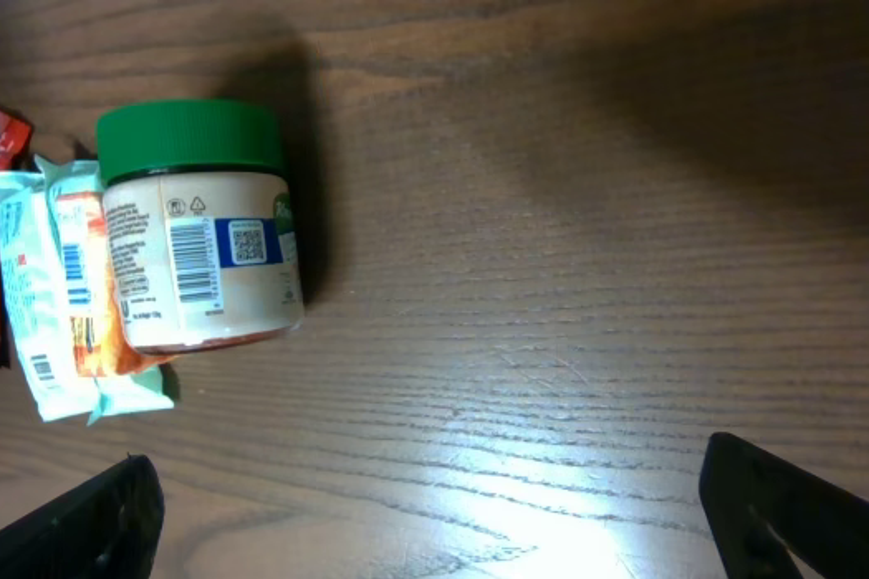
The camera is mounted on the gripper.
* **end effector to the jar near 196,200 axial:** 10.4 centimetres
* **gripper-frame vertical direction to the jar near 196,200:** up
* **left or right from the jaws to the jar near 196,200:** left
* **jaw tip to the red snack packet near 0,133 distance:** 32.2 centimetres
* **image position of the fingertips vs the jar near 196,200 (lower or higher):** lower
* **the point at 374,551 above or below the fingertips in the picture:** below
